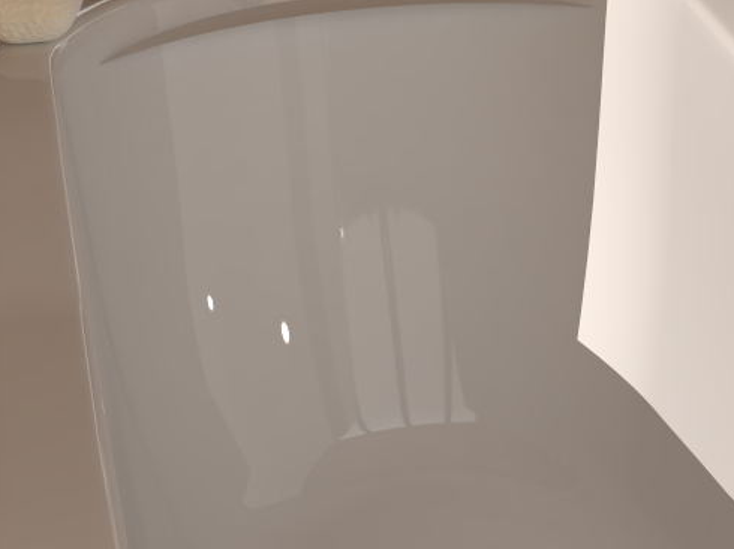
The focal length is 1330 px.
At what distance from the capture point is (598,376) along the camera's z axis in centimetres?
172

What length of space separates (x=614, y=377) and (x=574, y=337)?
79 mm

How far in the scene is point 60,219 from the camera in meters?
1.17

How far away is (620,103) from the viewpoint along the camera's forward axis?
63.8 inches

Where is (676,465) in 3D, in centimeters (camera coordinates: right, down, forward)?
(37, 23, 158)

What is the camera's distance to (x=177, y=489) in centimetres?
157

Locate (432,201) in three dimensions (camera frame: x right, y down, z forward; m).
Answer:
(0.09, -0.10, 1.78)

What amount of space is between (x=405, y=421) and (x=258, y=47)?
1.76 feet

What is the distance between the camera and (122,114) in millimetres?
1533

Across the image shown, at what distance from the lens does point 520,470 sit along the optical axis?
5.74 feet

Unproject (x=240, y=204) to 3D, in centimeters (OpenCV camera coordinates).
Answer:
(-16, -9, 171)

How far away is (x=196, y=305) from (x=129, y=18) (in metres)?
0.37

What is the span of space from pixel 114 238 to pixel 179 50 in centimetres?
25

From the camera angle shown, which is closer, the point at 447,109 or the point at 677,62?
the point at 677,62

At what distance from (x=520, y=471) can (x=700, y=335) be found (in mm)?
338

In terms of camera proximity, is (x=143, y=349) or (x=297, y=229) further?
(x=297, y=229)

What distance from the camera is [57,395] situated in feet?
3.20

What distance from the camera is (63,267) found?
3.70 feet

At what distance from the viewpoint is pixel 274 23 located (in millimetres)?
1669

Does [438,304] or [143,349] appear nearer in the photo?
[143,349]

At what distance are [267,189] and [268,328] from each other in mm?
181
